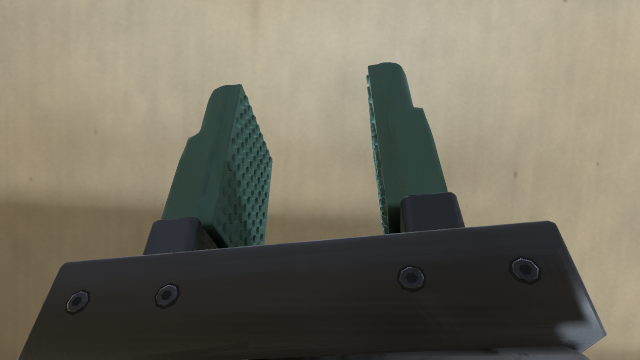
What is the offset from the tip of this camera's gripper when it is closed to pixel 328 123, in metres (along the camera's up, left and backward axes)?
(0.032, -0.010, -0.220)

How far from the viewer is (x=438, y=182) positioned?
0.081m

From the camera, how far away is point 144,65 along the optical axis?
0.340 meters

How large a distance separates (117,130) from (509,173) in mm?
370

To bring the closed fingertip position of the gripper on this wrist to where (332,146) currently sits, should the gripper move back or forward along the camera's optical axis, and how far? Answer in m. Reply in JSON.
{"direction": "forward", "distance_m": 0.222}

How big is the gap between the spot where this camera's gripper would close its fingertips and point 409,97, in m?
0.039

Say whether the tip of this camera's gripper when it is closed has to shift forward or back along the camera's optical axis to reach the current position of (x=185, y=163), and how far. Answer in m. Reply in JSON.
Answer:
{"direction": "back", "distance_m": 0.032}

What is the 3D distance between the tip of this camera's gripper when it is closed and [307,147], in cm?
22.2

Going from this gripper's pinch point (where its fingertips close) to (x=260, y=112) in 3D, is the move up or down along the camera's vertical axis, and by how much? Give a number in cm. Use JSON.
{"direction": "up", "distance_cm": 4.1}

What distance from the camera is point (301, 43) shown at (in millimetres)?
344

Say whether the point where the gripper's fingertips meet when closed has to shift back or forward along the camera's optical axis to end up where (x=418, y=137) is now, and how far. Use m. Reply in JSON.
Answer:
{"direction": "back", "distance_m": 0.040}

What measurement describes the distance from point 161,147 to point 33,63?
0.134 meters

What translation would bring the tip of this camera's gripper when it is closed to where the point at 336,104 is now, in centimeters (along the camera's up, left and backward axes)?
(4.9, -1.7, -21.9)

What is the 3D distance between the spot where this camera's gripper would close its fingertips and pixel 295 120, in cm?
22.3

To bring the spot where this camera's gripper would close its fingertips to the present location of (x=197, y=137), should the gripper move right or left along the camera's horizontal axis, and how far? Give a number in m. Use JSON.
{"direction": "left", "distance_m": 0.032}

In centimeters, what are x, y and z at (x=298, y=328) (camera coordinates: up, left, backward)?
(-2.4, 0.3, -6.0)

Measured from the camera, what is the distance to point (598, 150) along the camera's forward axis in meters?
0.361

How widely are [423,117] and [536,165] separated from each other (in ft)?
1.054

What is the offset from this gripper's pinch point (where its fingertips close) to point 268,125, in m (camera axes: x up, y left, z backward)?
(0.030, 0.046, -0.218)

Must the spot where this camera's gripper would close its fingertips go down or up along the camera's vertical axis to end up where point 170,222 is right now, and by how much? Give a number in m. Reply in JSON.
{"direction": "down", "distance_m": 0.031}
